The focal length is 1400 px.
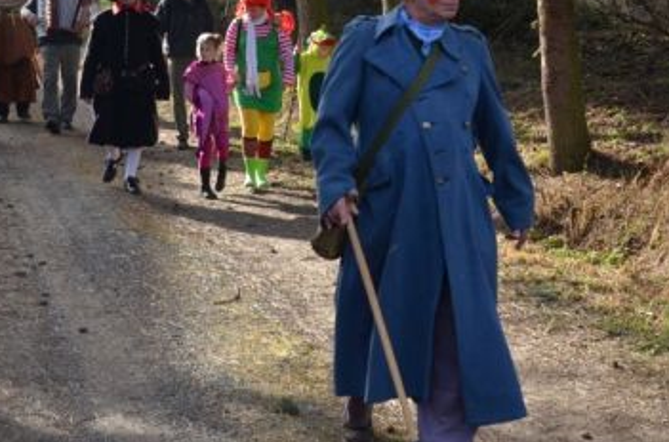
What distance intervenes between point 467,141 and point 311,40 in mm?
8787

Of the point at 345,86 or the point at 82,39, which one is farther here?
the point at 82,39

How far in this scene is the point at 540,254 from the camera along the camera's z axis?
10.6 meters

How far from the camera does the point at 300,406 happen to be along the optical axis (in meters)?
6.80

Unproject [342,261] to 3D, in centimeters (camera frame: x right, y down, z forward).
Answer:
(3, 17, 594)

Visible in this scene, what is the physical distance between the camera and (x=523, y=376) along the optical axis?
7638 mm

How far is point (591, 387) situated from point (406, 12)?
2634 mm

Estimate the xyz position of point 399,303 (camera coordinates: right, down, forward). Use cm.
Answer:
(26, 33, 564)

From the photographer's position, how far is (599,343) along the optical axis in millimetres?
8314

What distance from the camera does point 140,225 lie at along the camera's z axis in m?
11.4

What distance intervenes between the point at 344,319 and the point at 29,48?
37.5 ft

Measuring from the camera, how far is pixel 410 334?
560 centimetres

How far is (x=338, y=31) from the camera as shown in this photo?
811 inches

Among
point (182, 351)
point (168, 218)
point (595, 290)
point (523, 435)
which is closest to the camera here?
point (523, 435)

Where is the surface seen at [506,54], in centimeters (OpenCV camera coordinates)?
(232, -226, 1898)

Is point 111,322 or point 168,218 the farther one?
point 168,218

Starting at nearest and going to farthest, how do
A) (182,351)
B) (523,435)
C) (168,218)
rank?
(523,435) < (182,351) < (168,218)

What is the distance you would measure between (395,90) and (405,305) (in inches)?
34.1

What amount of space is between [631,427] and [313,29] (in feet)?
36.7

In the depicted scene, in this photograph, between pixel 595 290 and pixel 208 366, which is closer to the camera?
pixel 208 366

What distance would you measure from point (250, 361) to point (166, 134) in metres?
10.0

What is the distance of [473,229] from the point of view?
562 centimetres

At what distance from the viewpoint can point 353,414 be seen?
618cm
